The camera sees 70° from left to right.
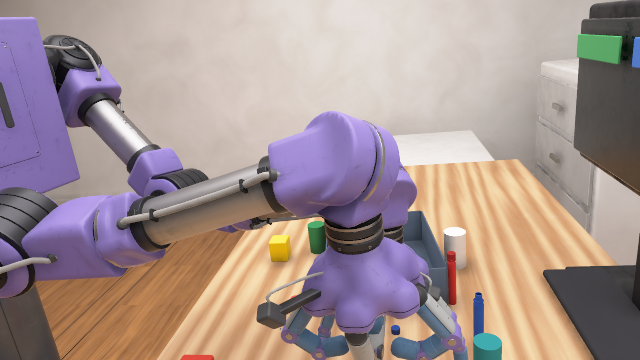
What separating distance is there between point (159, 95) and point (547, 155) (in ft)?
9.972

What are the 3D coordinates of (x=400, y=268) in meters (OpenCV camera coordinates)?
(0.083, 0.092, 0.476)

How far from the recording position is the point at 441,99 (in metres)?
3.605

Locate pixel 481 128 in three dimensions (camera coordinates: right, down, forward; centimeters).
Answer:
(127.7, -40.7, 363.3)

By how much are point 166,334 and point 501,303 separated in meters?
1.800

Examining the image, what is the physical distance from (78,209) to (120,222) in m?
0.069

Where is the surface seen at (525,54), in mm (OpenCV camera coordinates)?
(1528, -933, 3416)

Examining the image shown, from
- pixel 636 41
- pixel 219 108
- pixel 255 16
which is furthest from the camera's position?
pixel 219 108

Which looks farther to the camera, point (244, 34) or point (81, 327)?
point (244, 34)

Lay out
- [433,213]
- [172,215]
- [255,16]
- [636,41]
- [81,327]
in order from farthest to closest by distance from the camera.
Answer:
1. [255,16]
2. [81,327]
3. [433,213]
4. [636,41]
5. [172,215]

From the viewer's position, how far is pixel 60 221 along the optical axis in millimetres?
479

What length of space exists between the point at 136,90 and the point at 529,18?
125.15 inches

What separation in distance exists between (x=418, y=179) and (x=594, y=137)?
2.714 feet

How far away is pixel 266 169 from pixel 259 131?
3.523m

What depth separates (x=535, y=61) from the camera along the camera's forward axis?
11.226 ft

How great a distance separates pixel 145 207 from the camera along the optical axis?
48.0 cm

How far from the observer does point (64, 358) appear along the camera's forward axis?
2.174 metres

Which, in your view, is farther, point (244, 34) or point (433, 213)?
point (244, 34)

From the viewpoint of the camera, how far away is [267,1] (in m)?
3.556

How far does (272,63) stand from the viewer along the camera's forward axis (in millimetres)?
3703

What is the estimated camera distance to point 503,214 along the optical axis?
139.8 cm

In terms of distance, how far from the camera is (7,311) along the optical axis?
803 mm

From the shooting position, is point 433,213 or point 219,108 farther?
point 219,108
